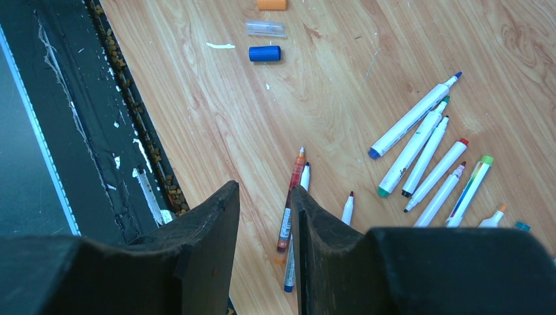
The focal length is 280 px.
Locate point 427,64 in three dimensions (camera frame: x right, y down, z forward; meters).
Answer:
(0.146, -0.088, 0.269)

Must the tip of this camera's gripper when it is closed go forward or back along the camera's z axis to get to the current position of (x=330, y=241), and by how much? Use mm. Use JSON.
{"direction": "back", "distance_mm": 76}

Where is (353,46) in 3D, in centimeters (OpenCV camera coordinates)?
(7.8, -11.0, 28.2)

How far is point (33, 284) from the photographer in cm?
3.0

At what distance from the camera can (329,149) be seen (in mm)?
285

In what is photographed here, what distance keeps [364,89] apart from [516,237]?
0.866 ft

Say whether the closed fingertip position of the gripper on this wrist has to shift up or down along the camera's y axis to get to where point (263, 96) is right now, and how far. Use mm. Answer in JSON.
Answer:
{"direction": "up", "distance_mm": 81}

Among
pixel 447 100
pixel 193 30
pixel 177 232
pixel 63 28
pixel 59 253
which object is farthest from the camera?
pixel 63 28

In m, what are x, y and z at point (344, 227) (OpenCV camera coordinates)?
(0.021, 0.022, 0.087)

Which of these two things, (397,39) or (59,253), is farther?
(397,39)

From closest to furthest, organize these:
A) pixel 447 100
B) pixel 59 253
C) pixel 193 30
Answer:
1. pixel 59 253
2. pixel 447 100
3. pixel 193 30

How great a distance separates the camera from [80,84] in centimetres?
33.9

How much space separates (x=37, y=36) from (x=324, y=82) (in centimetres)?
36.3

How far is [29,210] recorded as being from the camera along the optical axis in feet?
1.15

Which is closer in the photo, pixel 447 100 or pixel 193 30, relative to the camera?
pixel 447 100

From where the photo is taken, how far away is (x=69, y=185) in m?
0.34

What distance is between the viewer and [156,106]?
0.32m

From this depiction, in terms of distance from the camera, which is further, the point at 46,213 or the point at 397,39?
the point at 46,213

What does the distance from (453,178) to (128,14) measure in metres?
0.39

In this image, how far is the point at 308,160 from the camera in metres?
0.29

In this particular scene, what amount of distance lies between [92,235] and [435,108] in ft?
1.31

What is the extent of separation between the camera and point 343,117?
28.3 centimetres

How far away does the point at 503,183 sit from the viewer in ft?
0.84

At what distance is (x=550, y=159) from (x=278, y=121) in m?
0.25

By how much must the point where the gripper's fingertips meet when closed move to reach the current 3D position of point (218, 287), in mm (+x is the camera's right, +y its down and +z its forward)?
(-14, 28, -51)

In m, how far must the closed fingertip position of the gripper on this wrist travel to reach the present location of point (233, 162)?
0.16

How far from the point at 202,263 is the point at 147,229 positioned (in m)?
0.28
